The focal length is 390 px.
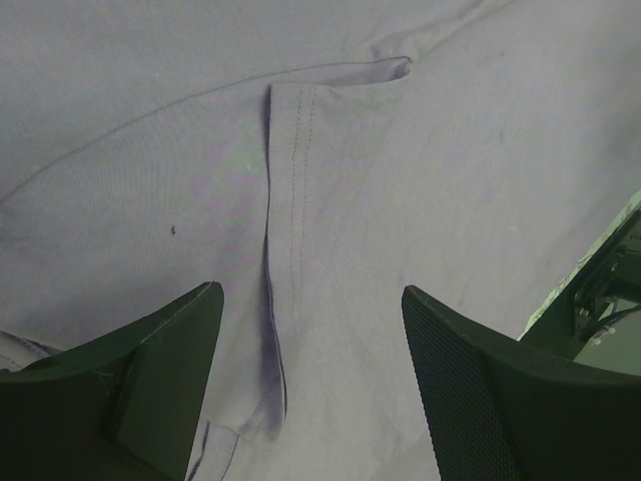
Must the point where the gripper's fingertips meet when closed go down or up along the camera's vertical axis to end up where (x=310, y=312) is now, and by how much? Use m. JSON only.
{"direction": "down", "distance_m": 0.021}

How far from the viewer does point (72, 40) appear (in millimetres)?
132

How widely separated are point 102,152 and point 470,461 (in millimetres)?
151

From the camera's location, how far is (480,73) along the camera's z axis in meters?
0.26

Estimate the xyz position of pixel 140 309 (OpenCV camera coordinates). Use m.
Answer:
(-0.075, 0.028, 0.171)

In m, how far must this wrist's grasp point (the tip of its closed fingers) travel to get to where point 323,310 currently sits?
0.09

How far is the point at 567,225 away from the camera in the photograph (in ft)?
1.31

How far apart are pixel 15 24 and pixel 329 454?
0.27 m

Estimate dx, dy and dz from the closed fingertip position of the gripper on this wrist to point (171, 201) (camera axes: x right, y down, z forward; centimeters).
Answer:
(-5.8, -3.6, 1.6)

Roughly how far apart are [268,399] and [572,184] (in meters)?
0.36

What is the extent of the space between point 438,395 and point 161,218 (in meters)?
0.13

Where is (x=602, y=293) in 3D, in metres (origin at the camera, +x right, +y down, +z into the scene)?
(0.361, 0.061, 0.484)

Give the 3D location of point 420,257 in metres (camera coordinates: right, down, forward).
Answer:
(0.074, 0.009, 0.271)

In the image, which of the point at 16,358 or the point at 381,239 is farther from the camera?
the point at 381,239

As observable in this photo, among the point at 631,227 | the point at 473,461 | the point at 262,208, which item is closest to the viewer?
the point at 473,461

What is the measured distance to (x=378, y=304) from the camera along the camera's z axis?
0.26 m

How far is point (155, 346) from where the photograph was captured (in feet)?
0.29

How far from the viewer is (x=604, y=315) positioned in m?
0.51

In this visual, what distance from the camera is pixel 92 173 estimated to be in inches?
5.67

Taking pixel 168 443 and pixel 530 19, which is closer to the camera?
pixel 168 443

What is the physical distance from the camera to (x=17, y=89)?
126 millimetres

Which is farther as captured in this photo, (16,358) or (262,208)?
(262,208)

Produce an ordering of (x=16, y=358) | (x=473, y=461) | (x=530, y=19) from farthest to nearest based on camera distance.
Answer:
(x=530, y=19) → (x=16, y=358) → (x=473, y=461)

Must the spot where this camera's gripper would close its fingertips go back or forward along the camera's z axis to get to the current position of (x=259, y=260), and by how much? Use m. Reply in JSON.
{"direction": "forward", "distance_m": 0.051}

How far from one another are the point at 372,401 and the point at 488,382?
21.9 cm

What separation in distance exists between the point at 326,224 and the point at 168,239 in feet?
0.28

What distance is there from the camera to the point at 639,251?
490 millimetres
